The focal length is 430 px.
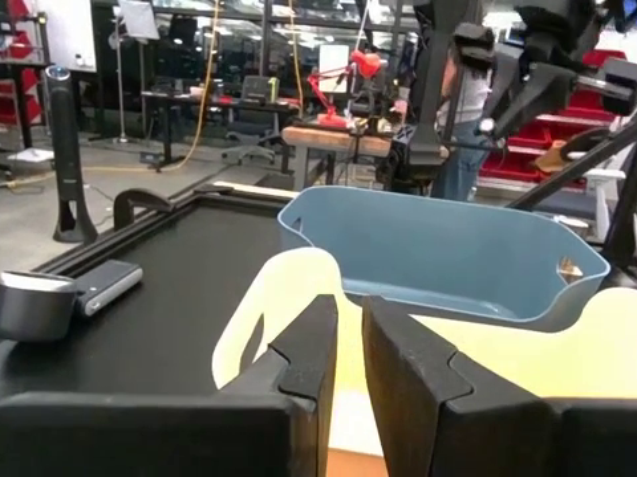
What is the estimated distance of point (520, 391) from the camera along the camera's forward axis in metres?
0.062

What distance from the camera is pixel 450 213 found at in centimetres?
49.7

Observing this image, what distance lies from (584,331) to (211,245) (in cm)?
47.1

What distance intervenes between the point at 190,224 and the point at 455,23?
506mm

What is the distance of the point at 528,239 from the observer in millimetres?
479

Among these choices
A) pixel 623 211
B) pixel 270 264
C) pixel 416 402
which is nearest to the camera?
pixel 416 402

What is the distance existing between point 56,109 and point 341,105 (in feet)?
4.916

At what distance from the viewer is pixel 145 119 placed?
387.0 cm

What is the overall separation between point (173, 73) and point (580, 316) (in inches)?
161.81

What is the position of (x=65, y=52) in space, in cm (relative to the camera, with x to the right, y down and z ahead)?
(-214.6, -158.2, 358.5)

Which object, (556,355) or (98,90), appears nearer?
(556,355)

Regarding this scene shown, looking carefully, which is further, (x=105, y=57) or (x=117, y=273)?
(x=105, y=57)

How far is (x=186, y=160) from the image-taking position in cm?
386.7

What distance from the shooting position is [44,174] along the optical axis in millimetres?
3424

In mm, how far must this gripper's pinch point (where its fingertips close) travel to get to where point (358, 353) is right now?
230

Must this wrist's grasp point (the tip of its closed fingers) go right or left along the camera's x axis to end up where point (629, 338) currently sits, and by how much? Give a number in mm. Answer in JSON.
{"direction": "right", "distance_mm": 204}

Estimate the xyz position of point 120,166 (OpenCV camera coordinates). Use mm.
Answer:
(-1674, -609, 3583)

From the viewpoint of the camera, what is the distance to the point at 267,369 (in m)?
0.067

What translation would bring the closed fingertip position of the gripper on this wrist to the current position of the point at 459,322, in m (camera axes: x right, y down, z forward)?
(0.097, 0.042, 0.210)

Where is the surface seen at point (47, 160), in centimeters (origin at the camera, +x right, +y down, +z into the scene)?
(-214.0, -61.2, 332.6)

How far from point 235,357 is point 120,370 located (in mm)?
202

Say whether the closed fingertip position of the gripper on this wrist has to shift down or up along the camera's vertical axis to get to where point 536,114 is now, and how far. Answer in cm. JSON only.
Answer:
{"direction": "up", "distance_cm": 14.0}

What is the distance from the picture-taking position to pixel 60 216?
2.356 metres

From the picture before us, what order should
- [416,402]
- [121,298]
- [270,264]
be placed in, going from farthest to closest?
[121,298], [270,264], [416,402]

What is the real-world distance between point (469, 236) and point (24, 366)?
17.97 inches

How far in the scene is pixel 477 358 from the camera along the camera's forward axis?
31.8 cm

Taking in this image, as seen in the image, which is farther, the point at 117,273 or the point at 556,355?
the point at 117,273
